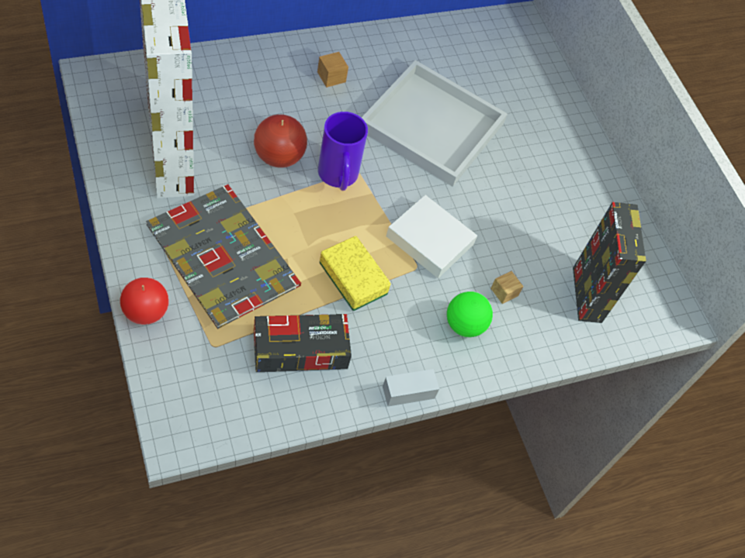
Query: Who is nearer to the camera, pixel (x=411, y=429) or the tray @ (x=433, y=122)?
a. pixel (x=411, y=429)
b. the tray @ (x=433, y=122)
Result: b
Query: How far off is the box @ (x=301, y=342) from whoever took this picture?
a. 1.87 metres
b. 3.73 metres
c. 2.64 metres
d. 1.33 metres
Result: d
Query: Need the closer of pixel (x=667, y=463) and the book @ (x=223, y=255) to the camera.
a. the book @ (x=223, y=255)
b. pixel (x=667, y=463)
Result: a
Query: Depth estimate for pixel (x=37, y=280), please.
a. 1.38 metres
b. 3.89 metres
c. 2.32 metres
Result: c
